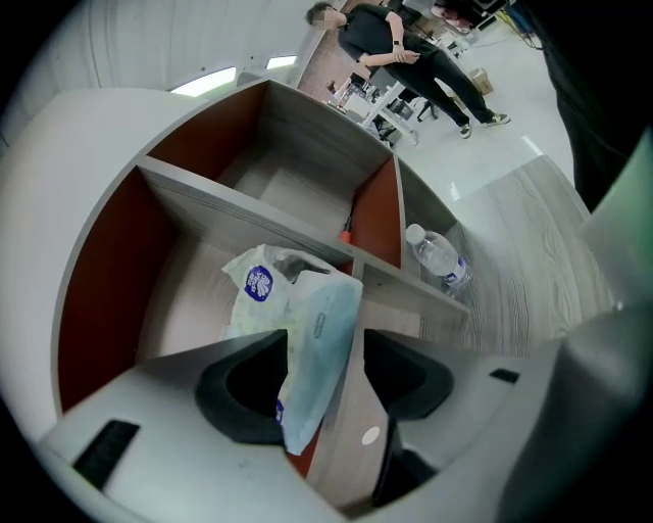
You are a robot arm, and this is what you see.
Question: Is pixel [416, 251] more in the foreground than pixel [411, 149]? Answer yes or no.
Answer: Yes.

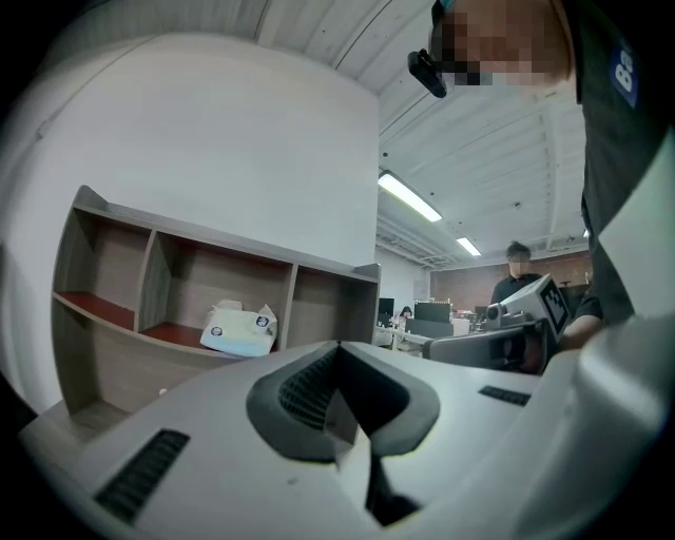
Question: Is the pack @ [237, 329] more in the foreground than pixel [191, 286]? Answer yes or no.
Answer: Yes.

